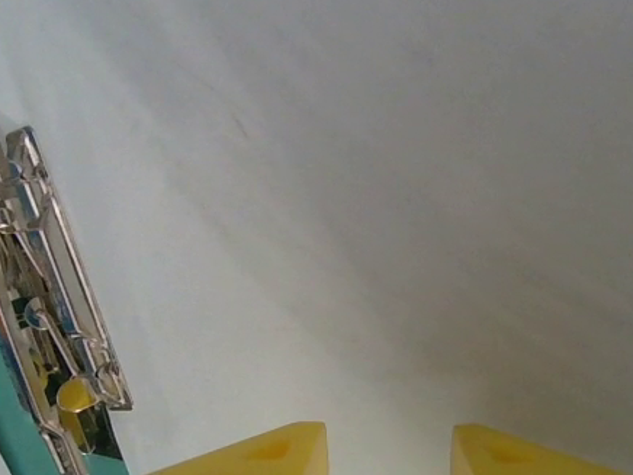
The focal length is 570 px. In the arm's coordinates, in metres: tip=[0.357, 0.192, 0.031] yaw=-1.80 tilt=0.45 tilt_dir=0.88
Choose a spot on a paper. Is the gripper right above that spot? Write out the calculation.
Paper: pixel (530, 115)
Spot straight below the gripper: (420, 407)
Gap right in the image ~ 0.017 m
Gap up in the image ~ 0.054 m
Image right, in the arm's axes = (cos(yaw), sin(yaw)) = (cos(-1.80), sin(-1.80)) = (-0.227, -0.974)
Image up, in the arm's axes = (-sin(yaw), cos(yaw)) = (0.974, -0.227)
Move = gap right * image right + gap up * image up = 0.017 * (-0.227, -0.974) + 0.054 * (0.974, -0.227) = (0.049, -0.029) m
Goal = tip + move = (0.357, 0.192) + (0.049, -0.029) = (0.406, 0.163) m
Length of the move = sqrt(0.049**2 + (-0.029)**2) = 0.057 m
Lined up (within 0.02 m)? 0.057 >= 0.02, so no
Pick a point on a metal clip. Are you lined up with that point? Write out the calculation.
Metal clip: pixel (37, 289)
Spot straight below the gripper: (420, 407)
Gap right in the image ~ -0.099 m
Gap up in the image ~ 0.010 m
Image right, in the arm's axes = (cos(yaw), sin(yaw)) = (cos(-1.80), sin(-1.80)) = (-0.227, -0.974)
Image up, in the arm's axes = (-sin(yaw), cos(yaw)) = (0.974, -0.227)
Move = gap right * image right + gap up * image up = -0.099 * (-0.227, -0.974) + 0.010 * (0.974, -0.227) = (0.032, 0.094) m
Goal = tip + move = (0.357, 0.192) + (0.032, 0.094) = (0.389, 0.286) m
Length of the move = sqrt(0.032**2 + 0.094**2) = 0.099 m
Lined up (within 0.02 m)? 0.099 >= 0.02, so no
